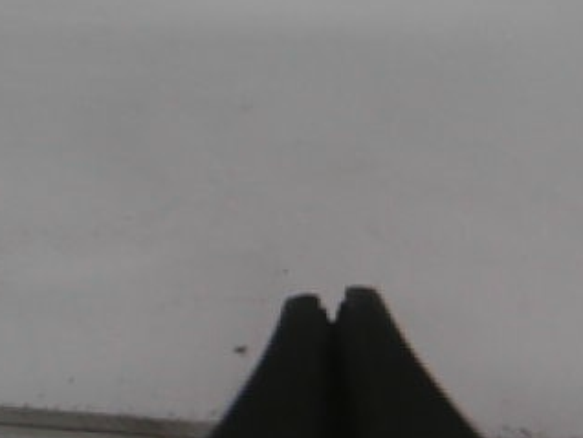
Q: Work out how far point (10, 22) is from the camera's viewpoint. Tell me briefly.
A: Roughly 16.5 cm from the viewpoint.
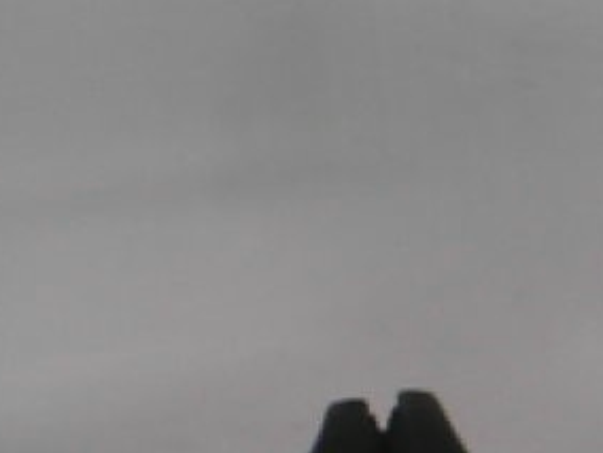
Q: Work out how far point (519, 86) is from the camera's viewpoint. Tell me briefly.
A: Roughly 17.0 cm from the viewpoint.
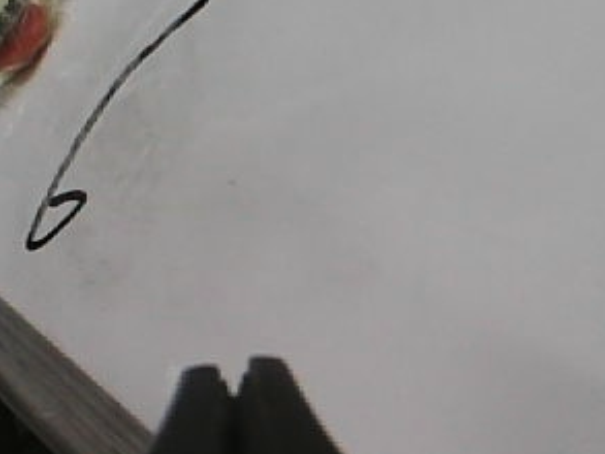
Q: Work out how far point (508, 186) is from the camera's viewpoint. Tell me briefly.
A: Roughly 24.5 cm from the viewpoint.
